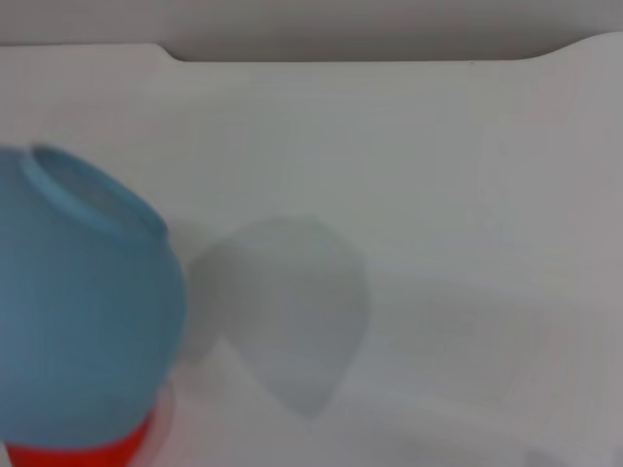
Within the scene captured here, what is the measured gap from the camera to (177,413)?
14.96 inches

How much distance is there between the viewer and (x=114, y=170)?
50.8 cm

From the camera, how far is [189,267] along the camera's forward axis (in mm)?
436

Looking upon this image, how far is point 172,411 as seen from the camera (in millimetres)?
382

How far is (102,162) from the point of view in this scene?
1.696ft

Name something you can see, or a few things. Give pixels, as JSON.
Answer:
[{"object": "orange", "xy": [90, 453]}, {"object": "blue bowl", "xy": [79, 320]}]
